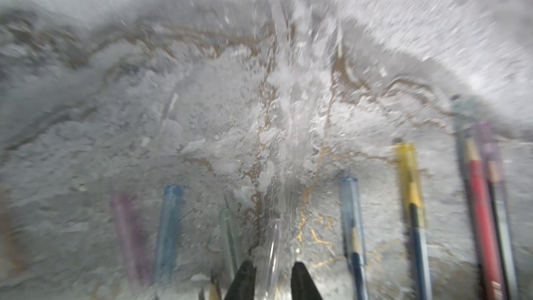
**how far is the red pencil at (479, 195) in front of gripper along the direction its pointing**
~4.3 cm

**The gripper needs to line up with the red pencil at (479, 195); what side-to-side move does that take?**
right by 12.8 cm

